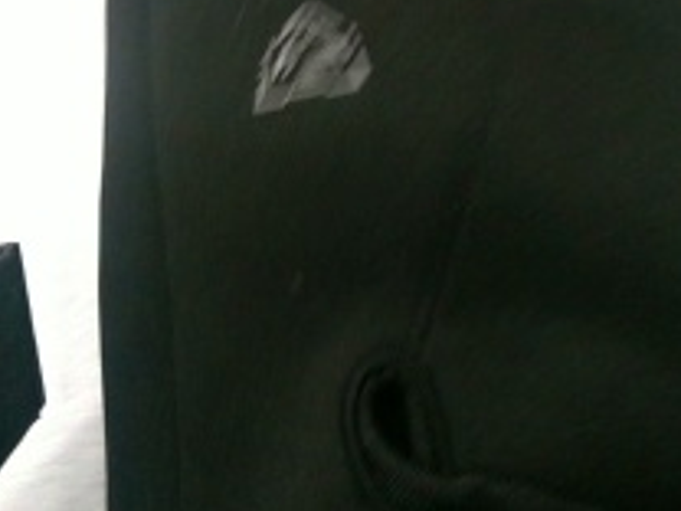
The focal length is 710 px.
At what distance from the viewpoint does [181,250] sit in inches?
3.97

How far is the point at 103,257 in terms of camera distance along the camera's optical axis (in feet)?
0.354

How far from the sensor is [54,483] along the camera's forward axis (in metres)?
0.099

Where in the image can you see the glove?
(453,306)

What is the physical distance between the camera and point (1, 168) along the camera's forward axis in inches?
5.19

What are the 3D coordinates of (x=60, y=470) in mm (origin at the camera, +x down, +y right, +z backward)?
(31, -40, -100)

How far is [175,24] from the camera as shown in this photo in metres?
0.119

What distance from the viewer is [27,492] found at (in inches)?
3.91

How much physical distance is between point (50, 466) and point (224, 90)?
61mm

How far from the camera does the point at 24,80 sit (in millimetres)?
138

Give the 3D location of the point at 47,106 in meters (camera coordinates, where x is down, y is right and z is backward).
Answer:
(-0.027, -0.053, -0.130)

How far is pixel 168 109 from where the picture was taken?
11.1 cm
